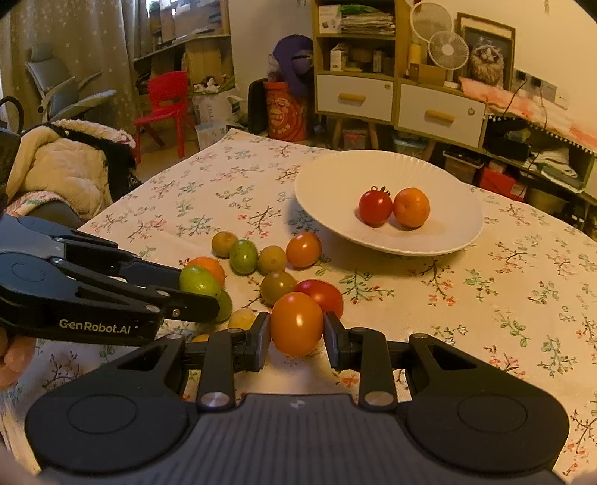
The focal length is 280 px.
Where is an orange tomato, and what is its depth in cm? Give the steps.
Location: (297, 317)
Endpoints: (296, 291), (296, 357)
Apparent size = 357 - 291 = 66 px
True size ≈ 3.4 cm
Distance from the camera = focal length · true size / apparent size = 280 · 3.4 / 66 = 14.4 cm
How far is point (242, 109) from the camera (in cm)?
154.4
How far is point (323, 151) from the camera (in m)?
0.456
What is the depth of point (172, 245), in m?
0.292
